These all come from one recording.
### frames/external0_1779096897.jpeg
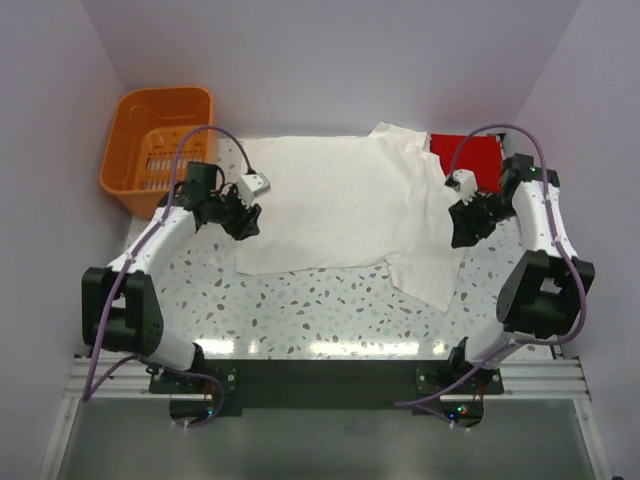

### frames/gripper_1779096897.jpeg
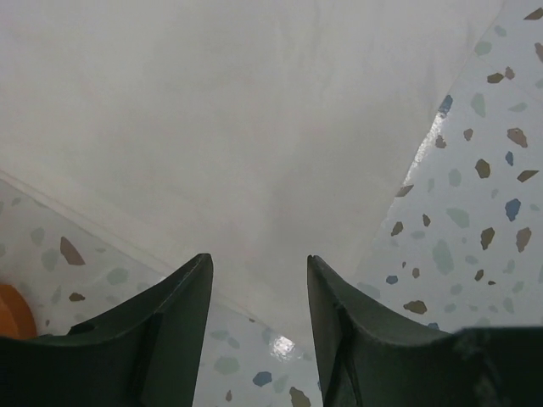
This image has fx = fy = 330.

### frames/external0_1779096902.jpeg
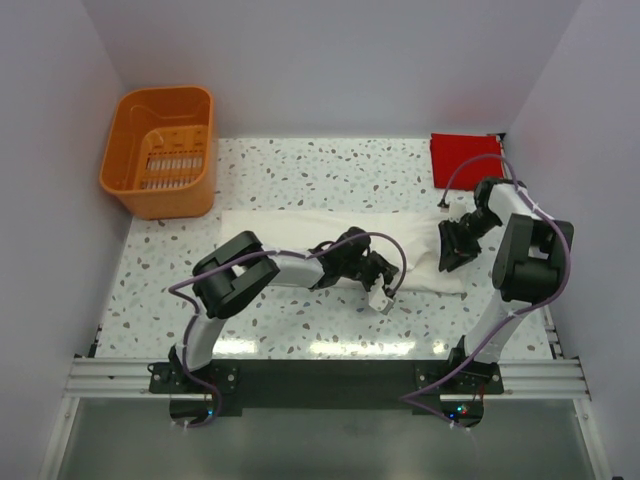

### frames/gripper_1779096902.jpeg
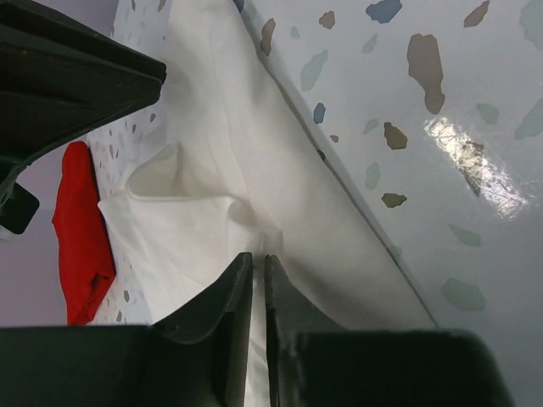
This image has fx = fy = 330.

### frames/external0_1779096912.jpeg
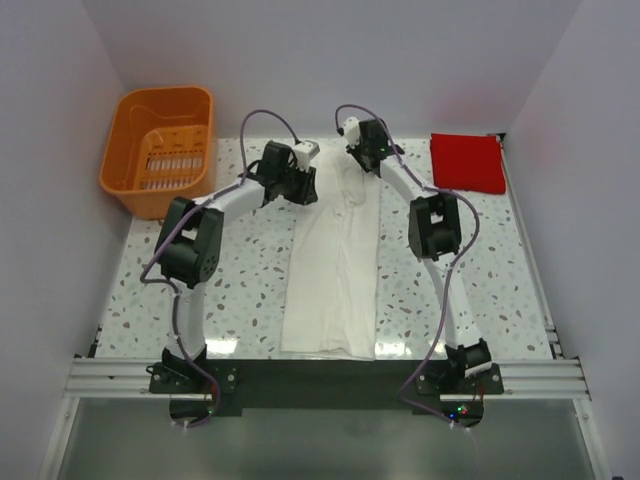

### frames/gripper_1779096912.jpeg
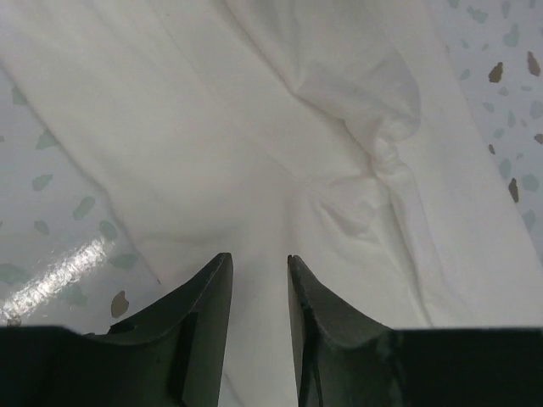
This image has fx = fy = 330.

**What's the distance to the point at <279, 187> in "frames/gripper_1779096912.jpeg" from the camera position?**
19.7 cm.

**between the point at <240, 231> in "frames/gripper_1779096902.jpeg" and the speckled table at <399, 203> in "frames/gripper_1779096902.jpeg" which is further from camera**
The point at <240, 231> in "frames/gripper_1779096902.jpeg".

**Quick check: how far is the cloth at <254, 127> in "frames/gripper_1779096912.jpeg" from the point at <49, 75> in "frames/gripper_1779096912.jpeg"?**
10.7 cm.

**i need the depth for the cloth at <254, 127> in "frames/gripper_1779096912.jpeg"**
19.3 cm.

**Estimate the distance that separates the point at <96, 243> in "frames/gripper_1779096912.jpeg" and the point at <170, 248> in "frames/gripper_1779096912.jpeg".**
3.7 cm.

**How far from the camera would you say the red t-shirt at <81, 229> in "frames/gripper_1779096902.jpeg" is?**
41.3 cm.

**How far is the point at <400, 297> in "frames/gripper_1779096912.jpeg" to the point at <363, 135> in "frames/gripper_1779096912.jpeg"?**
11.0 cm.

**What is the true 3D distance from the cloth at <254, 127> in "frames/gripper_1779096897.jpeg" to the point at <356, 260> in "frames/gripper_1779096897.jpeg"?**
13.5 cm.

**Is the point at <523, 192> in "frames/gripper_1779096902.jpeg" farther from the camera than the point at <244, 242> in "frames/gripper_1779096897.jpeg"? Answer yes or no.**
No.

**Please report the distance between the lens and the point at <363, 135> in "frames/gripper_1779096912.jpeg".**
21.3 cm.

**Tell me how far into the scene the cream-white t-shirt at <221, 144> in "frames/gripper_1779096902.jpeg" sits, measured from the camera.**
19.0 cm.

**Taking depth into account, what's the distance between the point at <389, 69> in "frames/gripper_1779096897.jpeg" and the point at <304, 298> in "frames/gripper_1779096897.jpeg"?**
19.8 cm.

